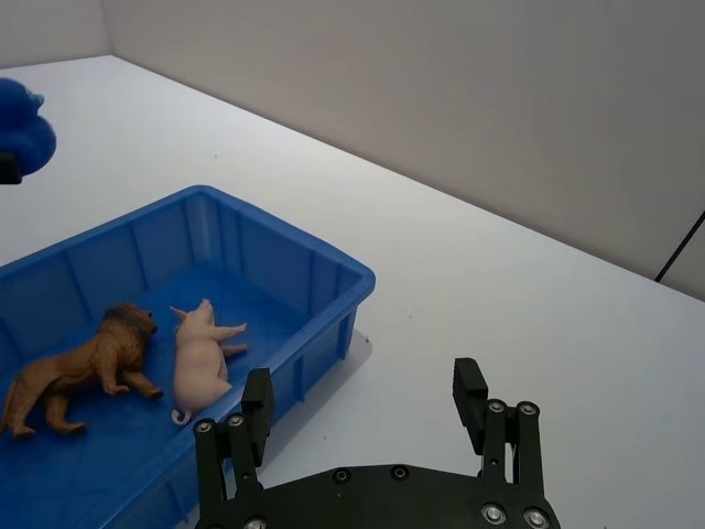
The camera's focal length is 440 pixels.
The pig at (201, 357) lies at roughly 278mm from the camera.
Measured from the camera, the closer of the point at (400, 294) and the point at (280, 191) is the point at (400, 294).
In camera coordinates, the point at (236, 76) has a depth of 652mm.
